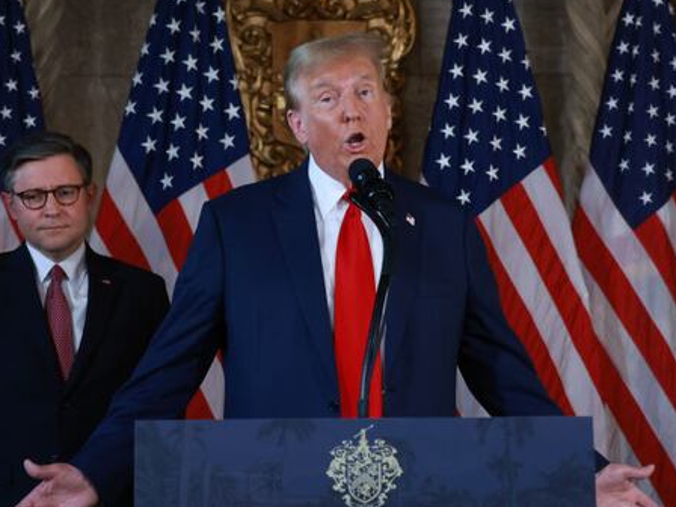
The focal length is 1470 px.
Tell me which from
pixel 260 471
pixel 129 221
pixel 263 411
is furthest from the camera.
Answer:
pixel 129 221

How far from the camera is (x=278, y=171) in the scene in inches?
273

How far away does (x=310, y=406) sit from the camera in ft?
9.82

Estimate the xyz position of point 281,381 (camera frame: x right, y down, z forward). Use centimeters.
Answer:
(-12, 26, 303)

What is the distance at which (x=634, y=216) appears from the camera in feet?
20.4

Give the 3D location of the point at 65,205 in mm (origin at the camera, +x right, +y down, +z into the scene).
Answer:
(-723, -126, 3883)

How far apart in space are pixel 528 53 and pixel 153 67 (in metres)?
2.00

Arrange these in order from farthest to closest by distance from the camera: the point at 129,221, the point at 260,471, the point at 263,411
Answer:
1. the point at 129,221
2. the point at 263,411
3. the point at 260,471

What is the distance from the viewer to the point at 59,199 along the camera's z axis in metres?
3.87

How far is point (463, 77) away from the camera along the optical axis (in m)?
6.20

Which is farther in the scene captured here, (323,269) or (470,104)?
(470,104)

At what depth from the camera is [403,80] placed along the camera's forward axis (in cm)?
700

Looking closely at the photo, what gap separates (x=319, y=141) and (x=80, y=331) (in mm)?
1145

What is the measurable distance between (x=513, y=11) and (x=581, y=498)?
13.5 ft

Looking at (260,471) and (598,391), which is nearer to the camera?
(260,471)

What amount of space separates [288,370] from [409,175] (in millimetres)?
4029

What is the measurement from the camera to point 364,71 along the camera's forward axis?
308 cm

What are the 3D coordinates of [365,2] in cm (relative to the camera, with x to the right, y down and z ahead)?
(13, -119, 698)

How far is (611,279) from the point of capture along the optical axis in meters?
6.18

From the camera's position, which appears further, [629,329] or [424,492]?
[629,329]

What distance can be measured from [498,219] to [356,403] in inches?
125

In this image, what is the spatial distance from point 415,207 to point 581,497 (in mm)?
920

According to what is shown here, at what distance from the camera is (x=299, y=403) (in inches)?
118
